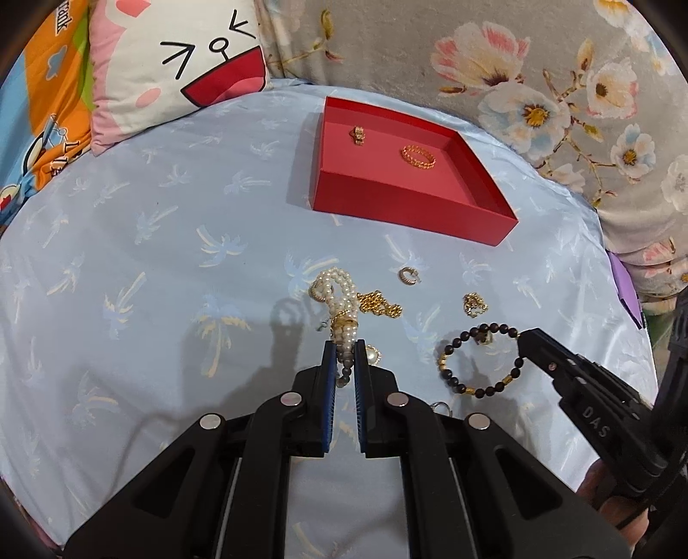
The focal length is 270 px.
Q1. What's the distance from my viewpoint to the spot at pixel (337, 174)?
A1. Around 219 millimetres.

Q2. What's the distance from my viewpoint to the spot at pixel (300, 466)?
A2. Around 130 millimetres.

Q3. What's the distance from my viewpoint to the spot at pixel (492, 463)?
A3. Around 44 millimetres.

